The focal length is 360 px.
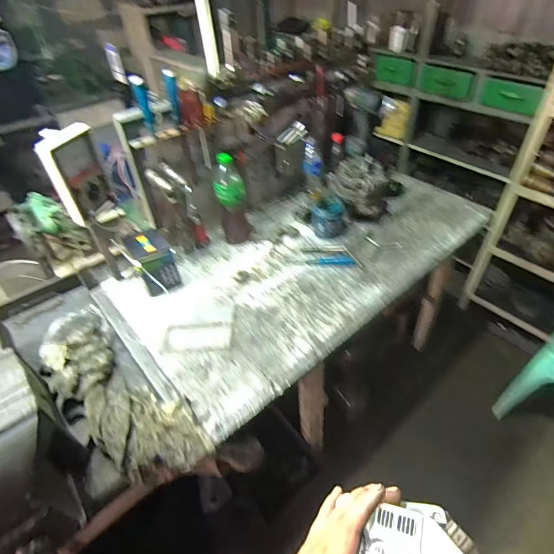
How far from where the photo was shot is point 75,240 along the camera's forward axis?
4.247 feet

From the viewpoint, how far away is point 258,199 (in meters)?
1.26

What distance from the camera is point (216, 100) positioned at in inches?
36.98

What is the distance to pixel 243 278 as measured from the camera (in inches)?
40.31

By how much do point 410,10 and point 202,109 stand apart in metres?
1.64

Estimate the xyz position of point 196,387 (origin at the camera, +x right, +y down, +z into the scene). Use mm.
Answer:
(-174, 238, 791)

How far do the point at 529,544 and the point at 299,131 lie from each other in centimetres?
160.8

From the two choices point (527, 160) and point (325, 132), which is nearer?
point (325, 132)

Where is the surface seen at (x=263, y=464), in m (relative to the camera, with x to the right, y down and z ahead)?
(-0.046, 0.659, 1.276)

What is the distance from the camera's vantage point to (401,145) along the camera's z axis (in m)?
2.18

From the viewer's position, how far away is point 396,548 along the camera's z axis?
1.038ft

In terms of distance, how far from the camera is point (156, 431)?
71.4cm

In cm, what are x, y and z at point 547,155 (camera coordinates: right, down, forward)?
(123.6, -55.7, 156.9)

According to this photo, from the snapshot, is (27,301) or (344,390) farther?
(344,390)

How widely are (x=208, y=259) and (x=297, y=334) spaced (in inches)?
15.85

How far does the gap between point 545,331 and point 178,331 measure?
1842mm

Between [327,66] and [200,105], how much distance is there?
52.7 cm

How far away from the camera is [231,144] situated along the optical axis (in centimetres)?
104.1

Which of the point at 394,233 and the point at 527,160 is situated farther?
the point at 527,160

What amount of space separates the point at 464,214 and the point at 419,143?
1176 mm

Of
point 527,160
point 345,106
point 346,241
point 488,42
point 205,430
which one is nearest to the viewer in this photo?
point 205,430

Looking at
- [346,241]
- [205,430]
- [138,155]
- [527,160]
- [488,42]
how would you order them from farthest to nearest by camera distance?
[488,42], [527,160], [346,241], [138,155], [205,430]

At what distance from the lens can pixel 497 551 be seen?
1243mm
